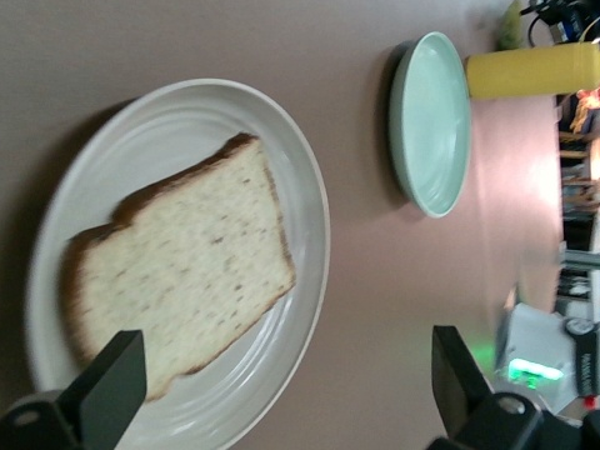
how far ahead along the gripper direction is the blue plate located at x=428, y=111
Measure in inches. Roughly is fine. Around 16 in.
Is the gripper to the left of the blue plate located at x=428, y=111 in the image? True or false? True.
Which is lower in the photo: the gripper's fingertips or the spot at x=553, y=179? The gripper's fingertips.
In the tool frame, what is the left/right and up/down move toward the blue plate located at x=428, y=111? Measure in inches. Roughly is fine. Right: 5 in, then up: 3 in.
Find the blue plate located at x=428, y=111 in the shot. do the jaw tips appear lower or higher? Lower.
